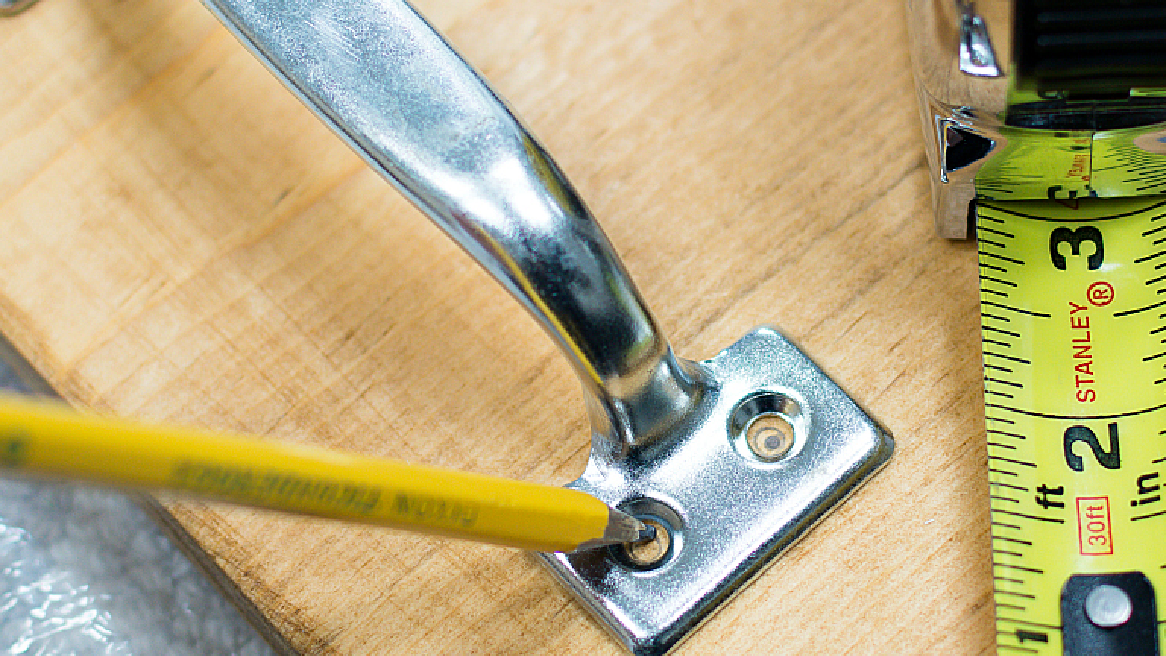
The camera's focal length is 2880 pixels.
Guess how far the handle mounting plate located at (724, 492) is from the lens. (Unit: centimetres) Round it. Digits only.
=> 35
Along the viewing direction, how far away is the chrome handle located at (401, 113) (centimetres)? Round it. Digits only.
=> 33
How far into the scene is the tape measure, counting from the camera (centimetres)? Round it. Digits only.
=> 33
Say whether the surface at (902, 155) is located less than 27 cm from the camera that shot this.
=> No.
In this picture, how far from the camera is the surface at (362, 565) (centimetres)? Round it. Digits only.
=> 35
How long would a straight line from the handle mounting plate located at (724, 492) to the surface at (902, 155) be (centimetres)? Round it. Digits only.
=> 5
